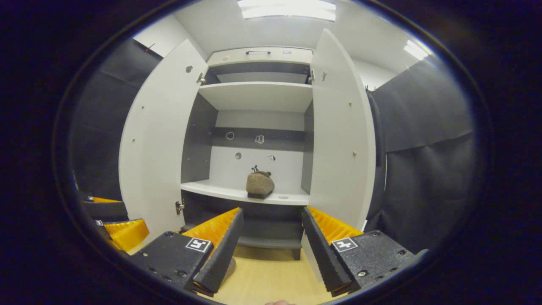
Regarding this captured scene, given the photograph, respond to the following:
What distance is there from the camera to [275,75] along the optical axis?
1.820 ft

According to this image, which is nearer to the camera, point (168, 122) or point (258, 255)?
point (168, 122)

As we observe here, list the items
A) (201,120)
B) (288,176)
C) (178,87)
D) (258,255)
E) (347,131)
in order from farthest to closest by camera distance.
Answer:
(288,176), (201,120), (258,255), (178,87), (347,131)

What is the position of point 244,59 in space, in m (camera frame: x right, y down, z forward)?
(-0.120, -0.480, 0.440)

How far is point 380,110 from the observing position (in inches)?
33.61

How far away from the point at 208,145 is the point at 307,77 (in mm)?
629

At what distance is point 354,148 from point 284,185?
499 mm

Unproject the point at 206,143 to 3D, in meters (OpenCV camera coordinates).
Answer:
(-0.327, -0.069, 0.616)

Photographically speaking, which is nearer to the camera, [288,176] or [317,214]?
[317,214]

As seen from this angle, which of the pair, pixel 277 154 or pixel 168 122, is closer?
pixel 168 122

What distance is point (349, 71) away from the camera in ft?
0.551

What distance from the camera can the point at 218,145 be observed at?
26.91 inches

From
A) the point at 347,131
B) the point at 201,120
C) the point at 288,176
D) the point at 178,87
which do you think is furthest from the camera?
the point at 288,176

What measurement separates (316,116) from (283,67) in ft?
1.102

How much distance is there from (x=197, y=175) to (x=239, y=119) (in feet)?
1.270

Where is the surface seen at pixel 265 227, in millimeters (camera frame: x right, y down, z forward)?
(-25, 337, 490)

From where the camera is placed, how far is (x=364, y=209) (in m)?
0.141

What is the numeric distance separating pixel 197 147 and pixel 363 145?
59.5 centimetres

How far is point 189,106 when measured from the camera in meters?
0.415

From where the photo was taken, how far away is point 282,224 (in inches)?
20.78

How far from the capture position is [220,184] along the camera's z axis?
0.575 meters

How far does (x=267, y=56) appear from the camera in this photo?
43.8 centimetres

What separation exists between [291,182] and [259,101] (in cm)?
46.4
